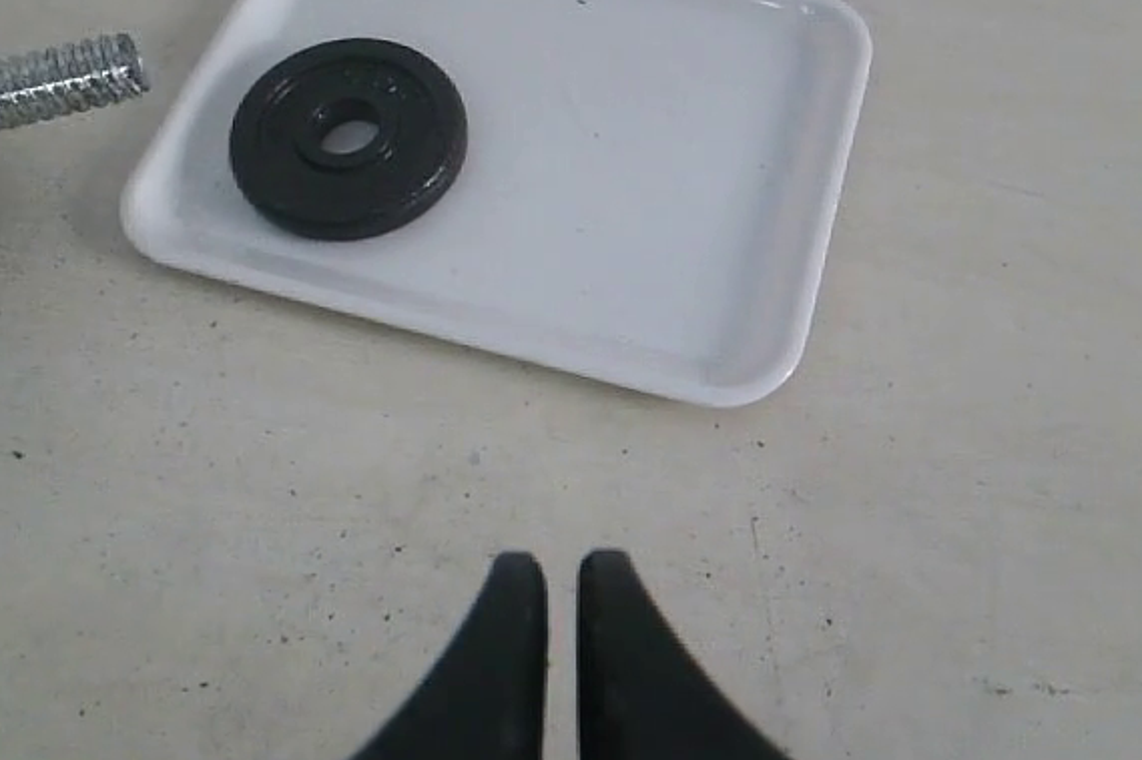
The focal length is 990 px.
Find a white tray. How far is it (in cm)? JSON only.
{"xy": [627, 235], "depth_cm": 37.0}
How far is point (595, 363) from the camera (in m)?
0.34
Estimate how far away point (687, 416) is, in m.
0.34
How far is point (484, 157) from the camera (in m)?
0.39
